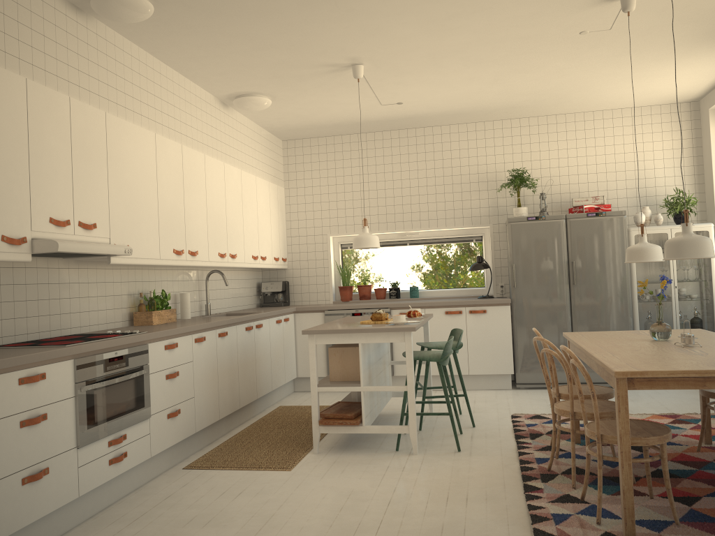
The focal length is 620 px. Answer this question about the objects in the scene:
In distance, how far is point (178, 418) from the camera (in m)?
4.15

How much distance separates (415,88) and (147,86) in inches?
93.2

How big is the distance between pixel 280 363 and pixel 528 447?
2822 millimetres

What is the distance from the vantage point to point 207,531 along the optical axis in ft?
9.95

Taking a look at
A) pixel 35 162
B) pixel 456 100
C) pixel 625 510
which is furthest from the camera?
pixel 456 100

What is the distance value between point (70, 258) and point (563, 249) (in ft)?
14.8

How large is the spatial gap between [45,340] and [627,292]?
513 cm

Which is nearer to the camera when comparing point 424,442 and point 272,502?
point 272,502

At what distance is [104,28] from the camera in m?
3.94

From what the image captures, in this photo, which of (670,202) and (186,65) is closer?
(186,65)

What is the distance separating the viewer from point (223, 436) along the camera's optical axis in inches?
194

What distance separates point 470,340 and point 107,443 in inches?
154

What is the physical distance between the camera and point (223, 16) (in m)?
3.91

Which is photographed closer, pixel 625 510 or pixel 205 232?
pixel 625 510

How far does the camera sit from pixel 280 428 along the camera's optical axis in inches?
199

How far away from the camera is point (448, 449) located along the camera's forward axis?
14.0 feet

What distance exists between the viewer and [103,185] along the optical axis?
12.6 ft

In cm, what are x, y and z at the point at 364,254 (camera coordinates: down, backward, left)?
(-11, -735, -8)

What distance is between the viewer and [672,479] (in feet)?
11.3

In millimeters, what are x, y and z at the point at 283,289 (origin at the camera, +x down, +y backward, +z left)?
(307, -7158, 852)

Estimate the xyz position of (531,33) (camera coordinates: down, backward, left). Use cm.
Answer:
(-165, -444, -124)

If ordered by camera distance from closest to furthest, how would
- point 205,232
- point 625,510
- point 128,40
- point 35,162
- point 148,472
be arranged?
point 625,510, point 35,162, point 148,472, point 128,40, point 205,232

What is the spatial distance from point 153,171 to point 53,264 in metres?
0.99
